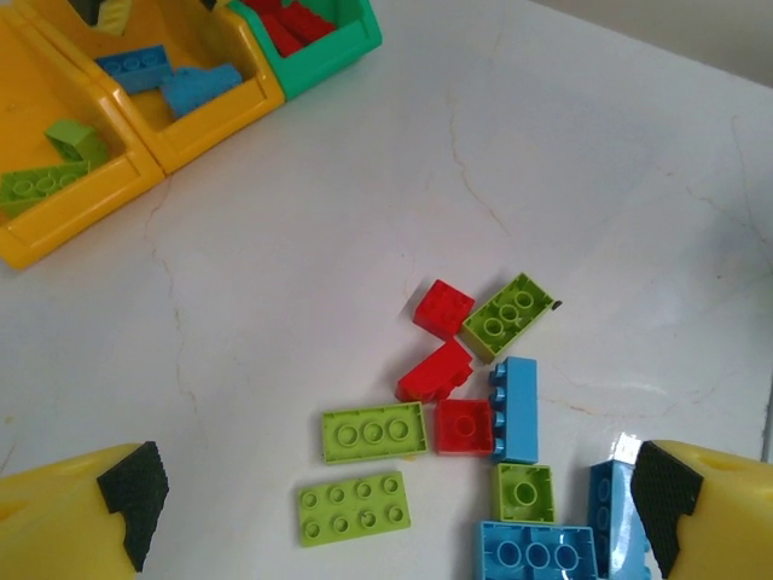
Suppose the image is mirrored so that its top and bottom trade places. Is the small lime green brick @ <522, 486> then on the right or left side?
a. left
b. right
b. right
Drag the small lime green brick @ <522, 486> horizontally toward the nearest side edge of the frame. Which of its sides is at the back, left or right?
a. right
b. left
b. left
